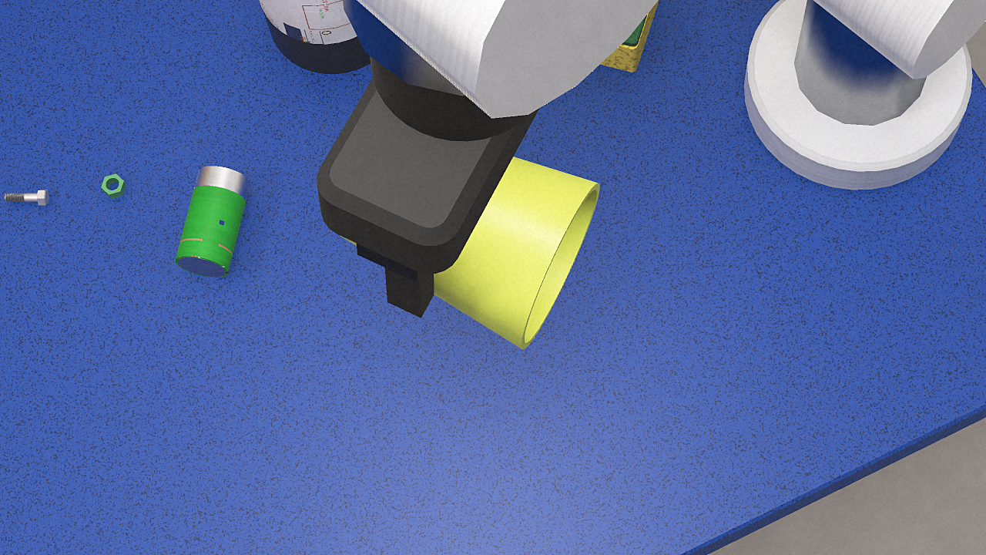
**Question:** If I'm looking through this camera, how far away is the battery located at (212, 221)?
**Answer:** 110.8 cm

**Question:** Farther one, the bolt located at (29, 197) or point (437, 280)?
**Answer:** the bolt located at (29, 197)

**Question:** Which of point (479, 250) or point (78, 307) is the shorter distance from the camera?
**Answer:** point (479, 250)

